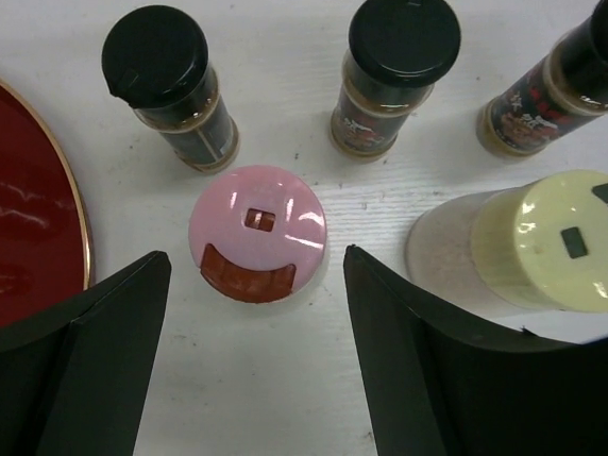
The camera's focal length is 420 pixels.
### Straight-line distance, gripper fingertips to the black-stoppered jar near <403, 33>? (Unit: centimeters)
My estimate: 9.8cm.

### Fingertips: closer than 44cm to the red tray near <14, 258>?
yes

